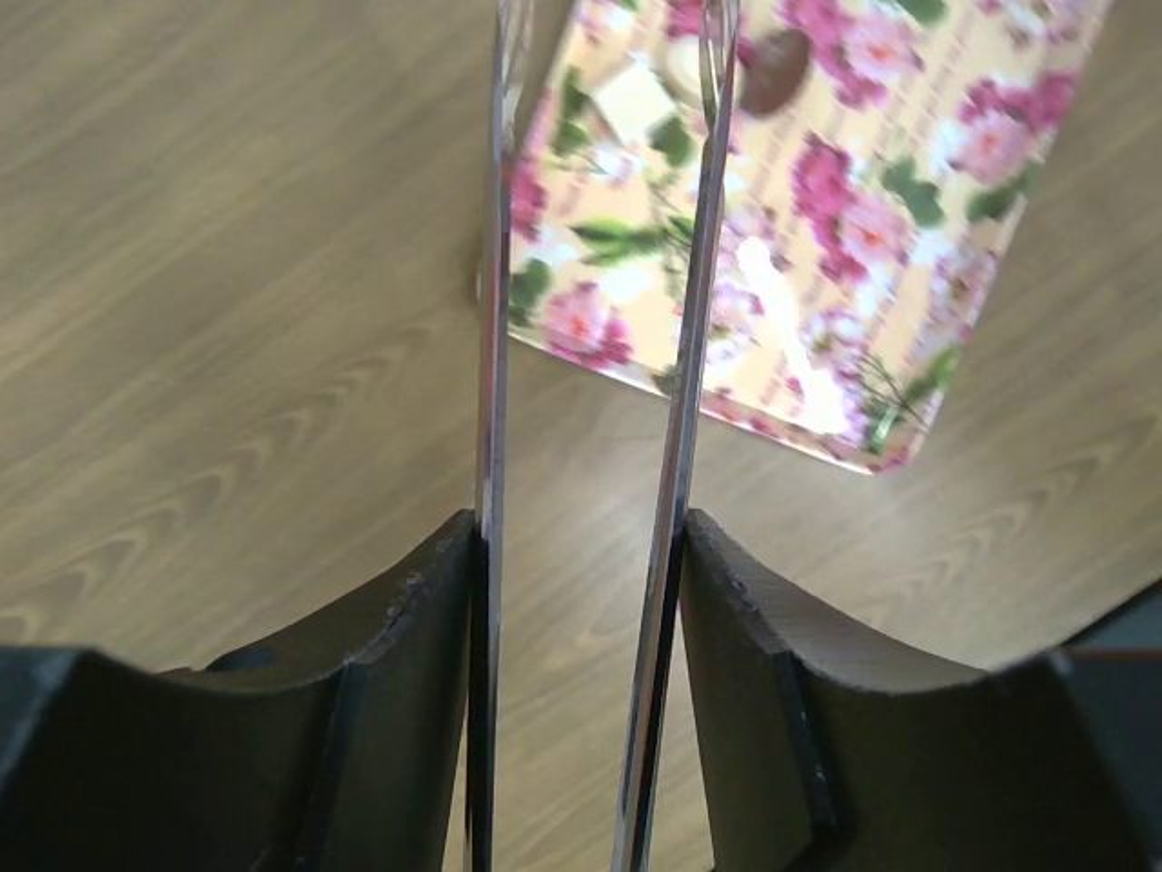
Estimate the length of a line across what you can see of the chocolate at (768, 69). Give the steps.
Actual span ≈ 2.6 cm
Endpoints: (748, 61), (802, 83)
Span in pixels = √((802 − 748)² + (83 − 61)²) = 58 px
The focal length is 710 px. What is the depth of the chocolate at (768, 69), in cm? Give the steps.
Depth = focal length × actual span / span in pixels = 710 × 2.6 / 58 = 31.8 cm
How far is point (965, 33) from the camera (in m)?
0.318
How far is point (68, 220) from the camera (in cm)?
30.6
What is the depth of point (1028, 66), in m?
0.322
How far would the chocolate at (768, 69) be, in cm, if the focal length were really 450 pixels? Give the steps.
Depth = focal length × actual span / span in pixels = 450 × 2.6 / 58 = 20.2 cm
